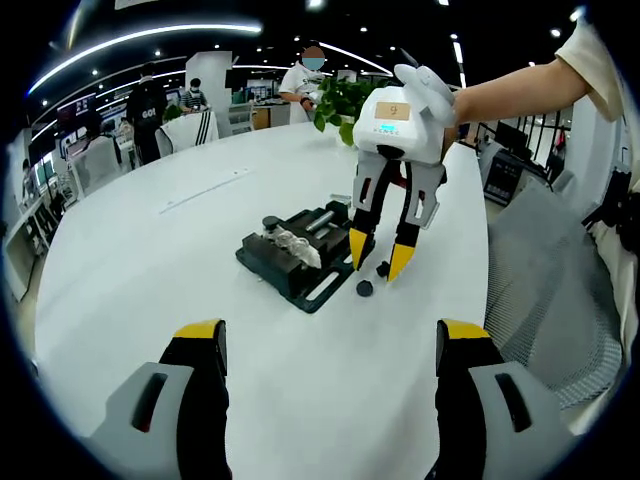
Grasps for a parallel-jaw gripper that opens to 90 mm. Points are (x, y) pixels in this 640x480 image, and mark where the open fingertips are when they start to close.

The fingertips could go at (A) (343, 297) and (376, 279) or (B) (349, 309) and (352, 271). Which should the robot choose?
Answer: A

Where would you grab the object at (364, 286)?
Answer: [[347, 286], [380, 295]]

